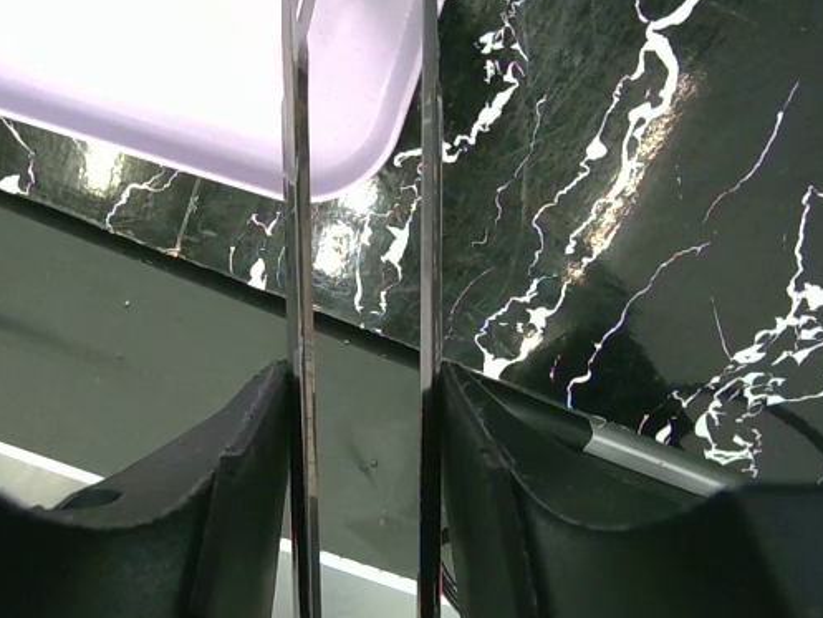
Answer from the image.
lateral gap to the pale lavender rectangular plastic tray at (111, 17) = left: 8 cm
depth at the pale lavender rectangular plastic tray at (111, 17) = 22 cm
